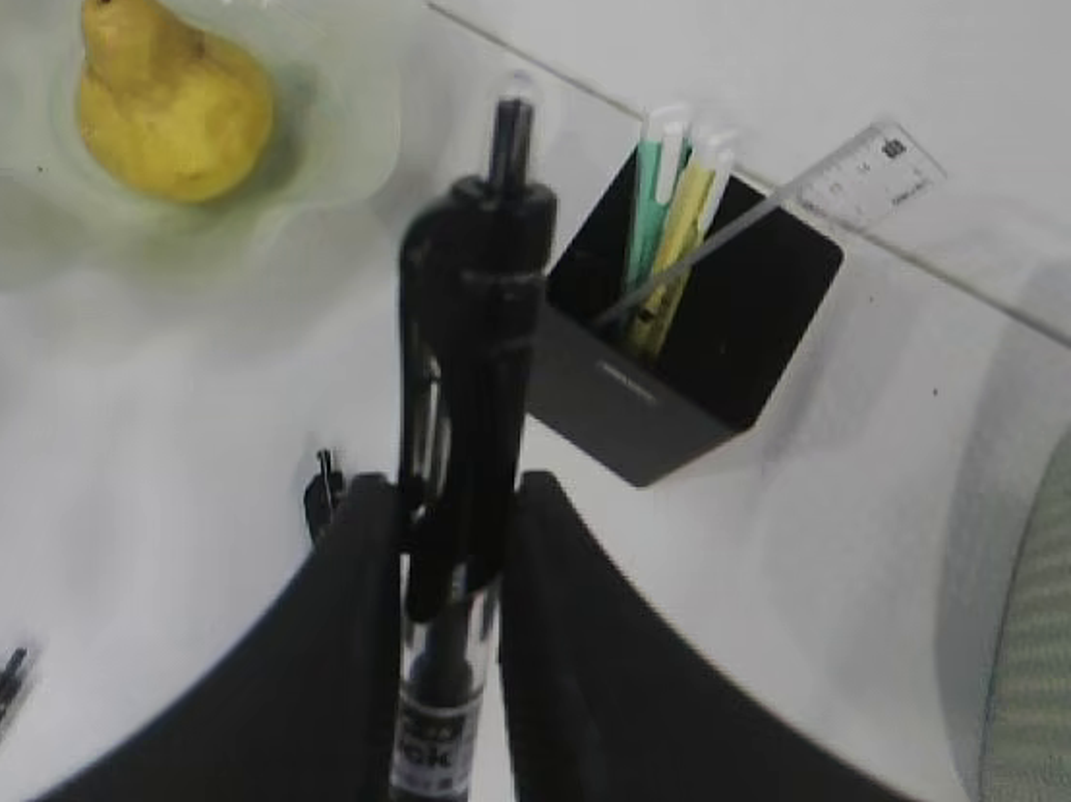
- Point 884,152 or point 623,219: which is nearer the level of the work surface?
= point 623,219
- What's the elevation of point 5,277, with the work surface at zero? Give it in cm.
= 5.1
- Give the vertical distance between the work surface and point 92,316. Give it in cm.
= 0.0
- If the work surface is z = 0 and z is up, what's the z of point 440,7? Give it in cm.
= 0.0
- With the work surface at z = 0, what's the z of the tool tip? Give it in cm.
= 24.5
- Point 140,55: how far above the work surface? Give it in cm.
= 7.8
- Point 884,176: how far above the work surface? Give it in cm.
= 12.7
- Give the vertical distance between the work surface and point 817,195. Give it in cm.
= 11.4
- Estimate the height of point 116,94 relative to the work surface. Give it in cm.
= 6.1
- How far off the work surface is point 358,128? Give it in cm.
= 2.9
